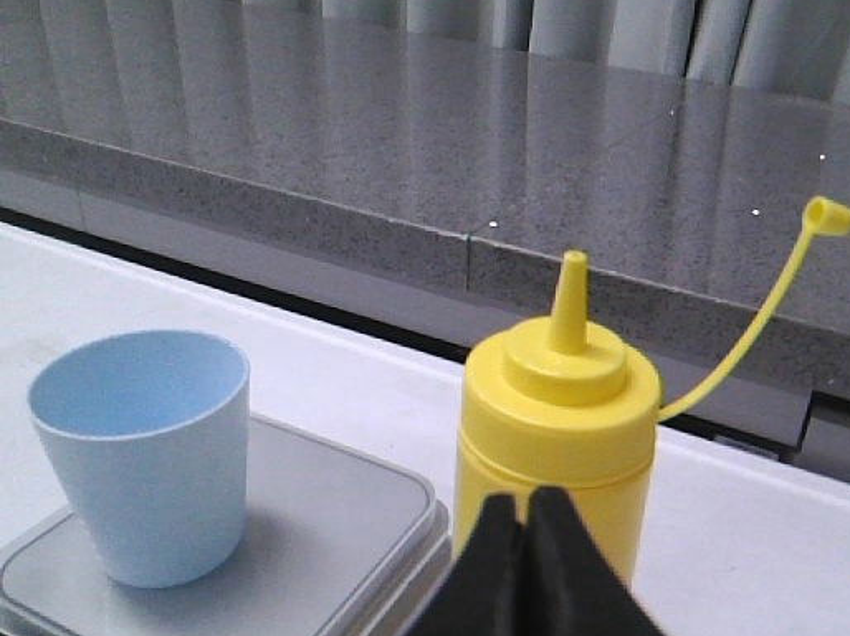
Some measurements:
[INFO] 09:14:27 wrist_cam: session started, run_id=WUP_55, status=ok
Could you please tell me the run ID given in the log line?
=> The run ID is WUP_55.
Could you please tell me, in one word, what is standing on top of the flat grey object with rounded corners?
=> Cup
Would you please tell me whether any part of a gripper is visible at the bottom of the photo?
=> Yes, dark gripper tips are visible at the bottom.
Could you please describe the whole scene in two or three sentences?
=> A light blue cup sits on a flat grey object, with a yellow squeeze bottle standing nearby on a white surface. Behind them is a raised, speckled grey ledge with a glossy top. The dark tips of a gripper are visible at the bottom edge of the photo.
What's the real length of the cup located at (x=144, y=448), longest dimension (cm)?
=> That's around 10.1 cm.
